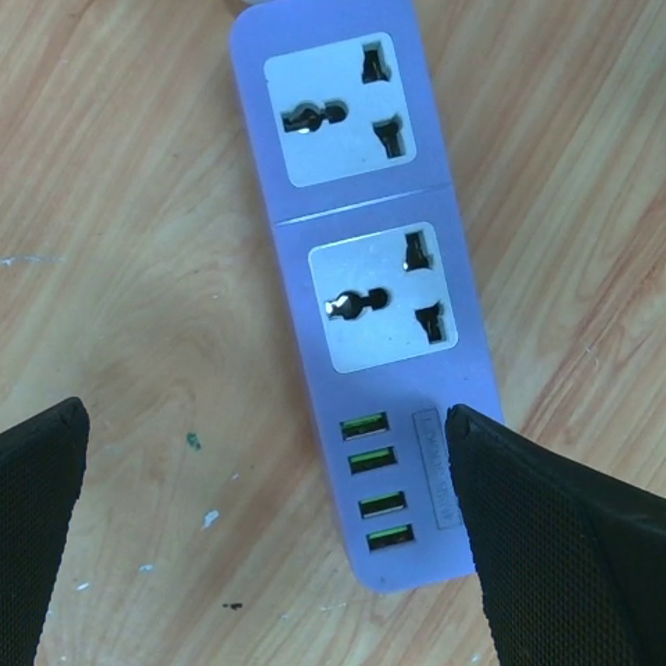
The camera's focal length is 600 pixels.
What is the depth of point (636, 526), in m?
0.07
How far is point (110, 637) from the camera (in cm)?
19.2
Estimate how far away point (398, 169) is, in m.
0.15
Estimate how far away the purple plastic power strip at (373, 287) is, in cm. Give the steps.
Actual size ≈ 4.8 cm
Endpoints: (289, 306), (469, 266)
Size in pixels = √((469 − 289)² + (306 − 266)²) = 184 px
Distance from the camera = focal length × actual size ÷ size in pixels = 600 × 4.8 ÷ 184 = 15.7 cm
